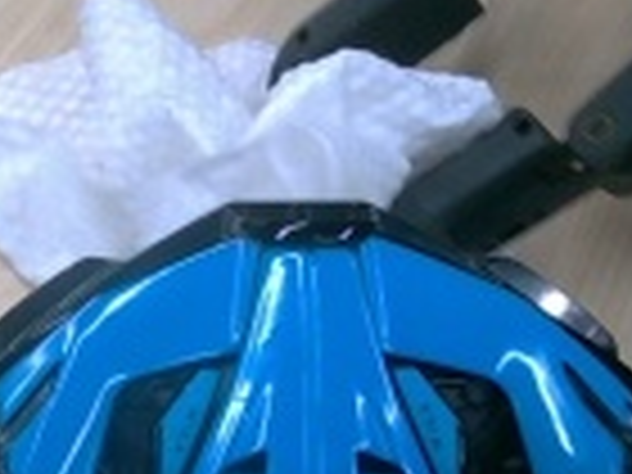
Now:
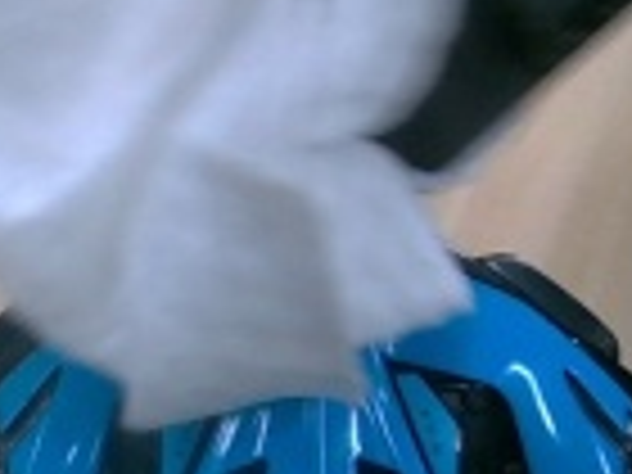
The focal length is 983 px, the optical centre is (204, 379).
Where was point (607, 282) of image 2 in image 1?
out of view
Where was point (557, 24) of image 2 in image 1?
moved
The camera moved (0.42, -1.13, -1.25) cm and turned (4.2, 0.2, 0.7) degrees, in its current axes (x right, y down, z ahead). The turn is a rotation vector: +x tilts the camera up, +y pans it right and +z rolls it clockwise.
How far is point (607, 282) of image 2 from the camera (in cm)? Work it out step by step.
In image 1: out of view, so can't triangulate
Depth ≈ 22.8 cm
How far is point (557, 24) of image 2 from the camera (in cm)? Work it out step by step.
In image 1: it moved, so can't triangulate
Depth ≈ 8.0 cm
